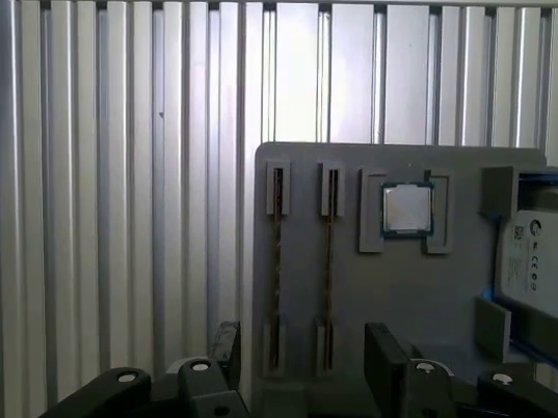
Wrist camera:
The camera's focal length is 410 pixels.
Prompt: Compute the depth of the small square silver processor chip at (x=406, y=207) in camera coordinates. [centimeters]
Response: 27.8 cm.

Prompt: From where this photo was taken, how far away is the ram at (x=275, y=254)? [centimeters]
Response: 28.9 cm.

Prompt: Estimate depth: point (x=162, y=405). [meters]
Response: 0.100 m.

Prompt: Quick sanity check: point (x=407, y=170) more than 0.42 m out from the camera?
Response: No.

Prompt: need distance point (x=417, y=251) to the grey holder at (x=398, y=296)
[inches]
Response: 1.4 in.

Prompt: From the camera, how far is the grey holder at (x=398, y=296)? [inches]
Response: 11.5 in.

